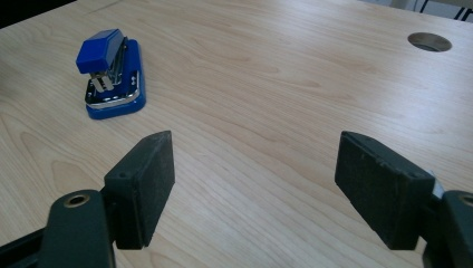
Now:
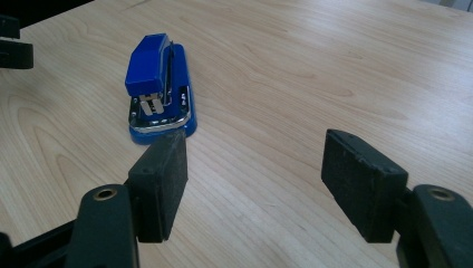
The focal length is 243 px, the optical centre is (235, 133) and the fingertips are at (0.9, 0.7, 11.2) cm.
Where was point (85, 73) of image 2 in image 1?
[48, 67]
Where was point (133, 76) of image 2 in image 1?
[83, 57]
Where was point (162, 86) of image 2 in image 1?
[111, 67]
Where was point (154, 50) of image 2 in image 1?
[103, 38]
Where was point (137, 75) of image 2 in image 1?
[87, 56]
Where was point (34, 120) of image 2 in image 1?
[1, 107]
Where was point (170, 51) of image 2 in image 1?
[123, 44]
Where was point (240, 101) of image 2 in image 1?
[184, 81]
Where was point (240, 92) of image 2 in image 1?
[185, 74]
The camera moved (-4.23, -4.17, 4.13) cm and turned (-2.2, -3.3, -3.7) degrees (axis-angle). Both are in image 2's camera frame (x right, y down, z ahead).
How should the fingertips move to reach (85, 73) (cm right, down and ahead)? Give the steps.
Match in image 1: (48, 67)
Lens distortion: small
Without the rotation = (48, 67) rotated by (2.2, 3.3, 3.7) degrees = (72, 49)
Parallax in y = 49 − 73 = -24 px
Pixels from centre = 49 − 133 = -84 px
Depth = (focal length × move down − pixels from centre × move ahead) / parallax = (243 × (-4.17) − (-84) × 4.13) / (-24) = (-1013.31 − (-346.92)) / (-24) = -666.39 / (-24) = 27.8 cm
Right of the camera ≈ -17.4 cm
Down from the camera ≈ -7.0 cm
Offset = (right, down, depth) − fingertips = (-17.4, -7.0, 27.8) − (0.9, 0.7, 11.2) = (-18.3, -7.7, 16.6) cm
Would the fingertips close on that exact spot? no
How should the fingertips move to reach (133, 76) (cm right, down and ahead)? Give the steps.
Match in image 1: (83, 57)
Lens distortion: small
Without the rotation = (83, 57) rotated by (2.2, 3.3, 3.7) degrees = (105, 40)
Parallax in y = 40 − 76 = -36 px
Pixels from centre = 40 − 133 = -93 px
Depth = (focal length × move down − pixels from centre × move ahead) / parallax = (243 × (-4.17) − (-93) × 4.13) / (-36) = (-1013.31 − (-384.09)) / (-36) = -629.22 / (-36) = 17.5 cm
Right of the camera = (x − centre x) × depth / focal length = (133 − 235) × 17.5 / 243 = -7.3 cm
Down from the camera = (y − centre y) × depth / focal length = (76 − 133) × 17.5 / 243 = -4.1 cm
Offset = (right, down, depth) − fingertips = (-7.3, -4.1, 17.5) − (0.9, 0.7, 11.2) = (-8.2, -4.8, 6.3) cm
Would the fingertips close on that exact spot? no
